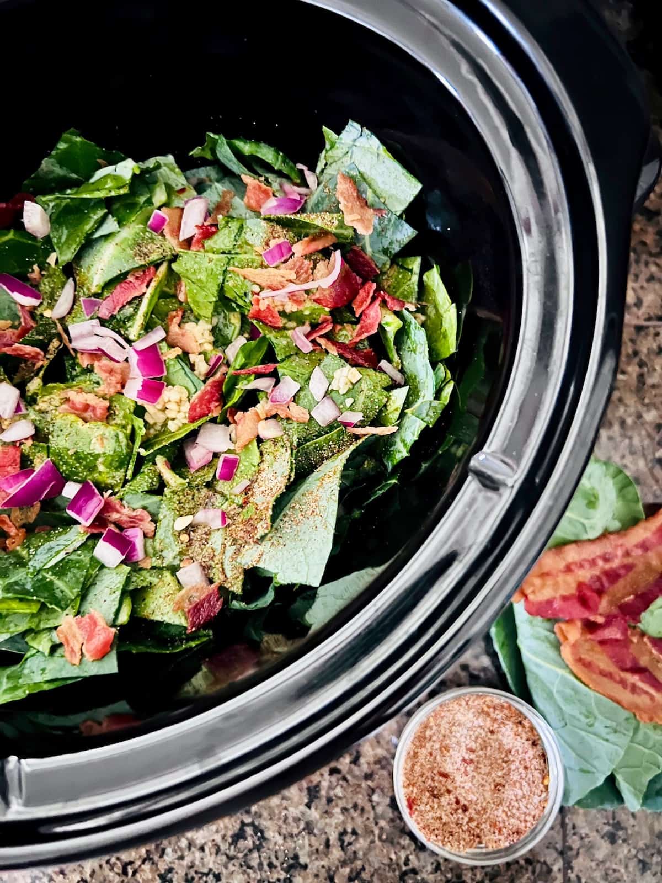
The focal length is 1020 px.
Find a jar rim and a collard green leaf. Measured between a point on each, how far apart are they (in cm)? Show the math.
Jar rim: at (551, 772), depth ≈ 44.9 cm
Collard green leaf: at (572, 709), depth ≈ 45.8 cm
Difference across the image ≈ 2.8 cm
Depth difference = 45.8 - 44.9 = 0.9 cm
Total distance = √(difference across the image² + depth difference²) = √(2.8² + 0.9²) = 2.9 cm
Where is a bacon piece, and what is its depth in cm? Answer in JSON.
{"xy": [121, 517], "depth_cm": 39.1}
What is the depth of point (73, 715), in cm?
36.5
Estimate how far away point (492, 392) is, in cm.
35.1
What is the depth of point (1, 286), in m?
0.40
